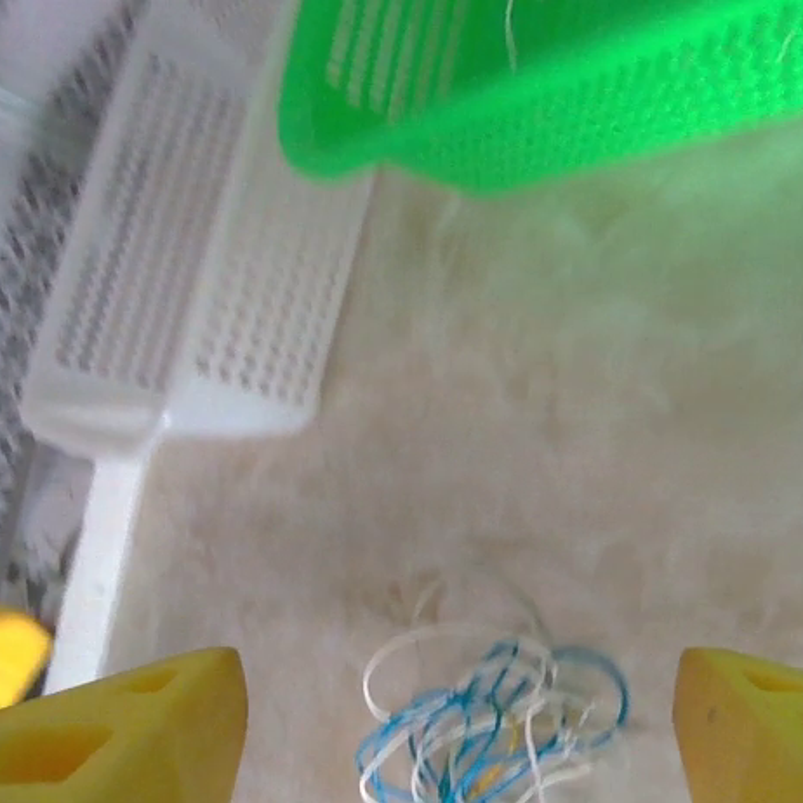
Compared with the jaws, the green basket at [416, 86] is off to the left.
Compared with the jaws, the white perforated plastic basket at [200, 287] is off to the left.
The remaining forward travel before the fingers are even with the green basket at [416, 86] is 33.3 centimetres.
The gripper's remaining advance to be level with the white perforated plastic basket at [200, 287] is 24.7 centimetres.
